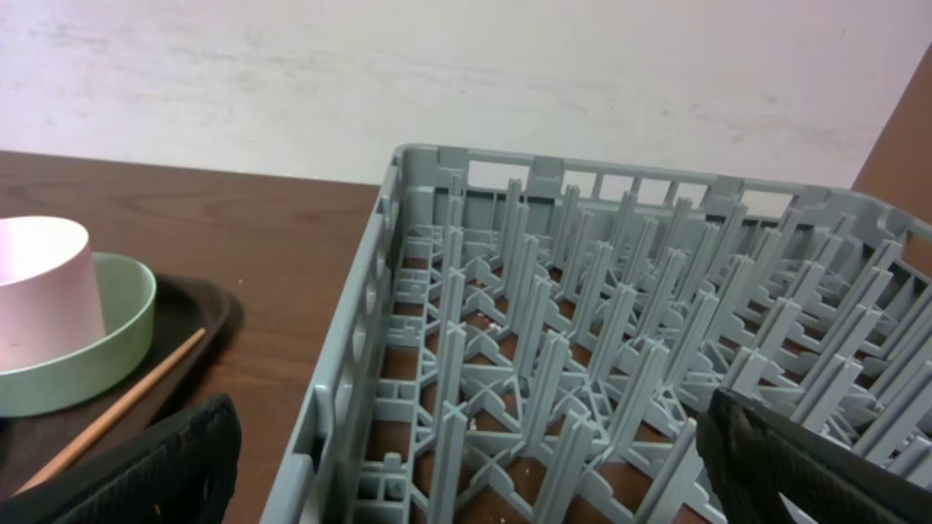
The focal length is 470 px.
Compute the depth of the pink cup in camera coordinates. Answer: 0.245 metres
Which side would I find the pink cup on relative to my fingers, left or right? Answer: Left
